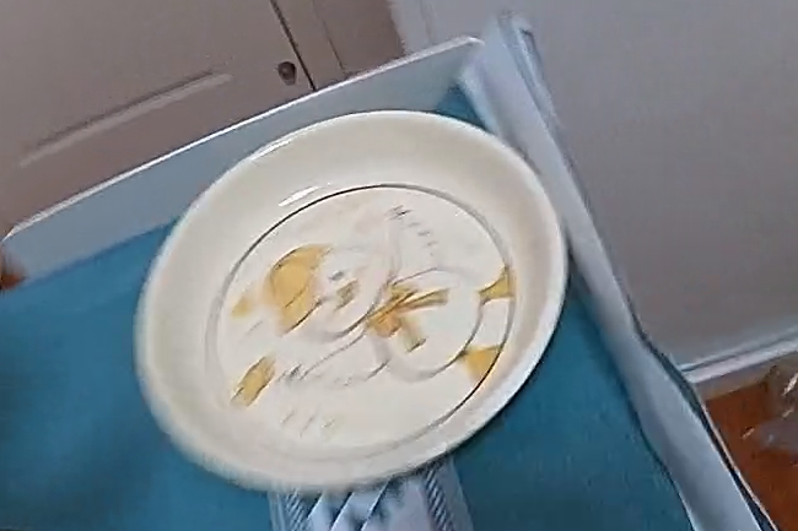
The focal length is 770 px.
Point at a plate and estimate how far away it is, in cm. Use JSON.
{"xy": [356, 294], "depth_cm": 32.3}
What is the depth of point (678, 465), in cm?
24.9
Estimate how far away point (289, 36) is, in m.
1.317
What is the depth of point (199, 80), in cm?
137.3
